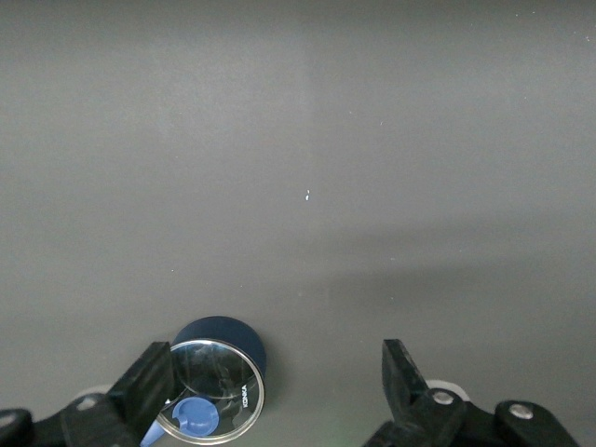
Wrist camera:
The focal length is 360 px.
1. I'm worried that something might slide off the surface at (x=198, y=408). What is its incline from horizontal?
Approx. 4°.
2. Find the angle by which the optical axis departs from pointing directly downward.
Approx. 12°.
